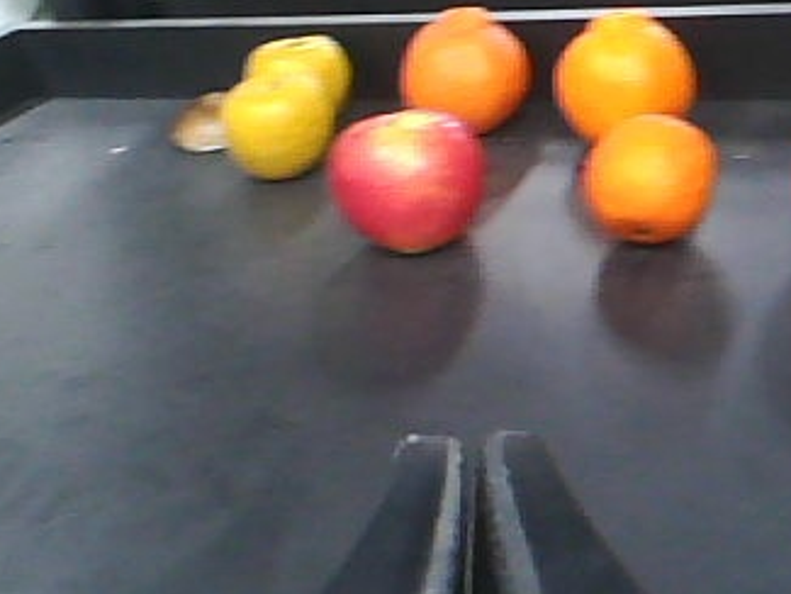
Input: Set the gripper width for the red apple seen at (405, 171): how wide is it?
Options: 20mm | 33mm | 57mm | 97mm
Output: 97mm
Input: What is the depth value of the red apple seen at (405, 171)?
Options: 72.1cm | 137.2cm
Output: 72.1cm
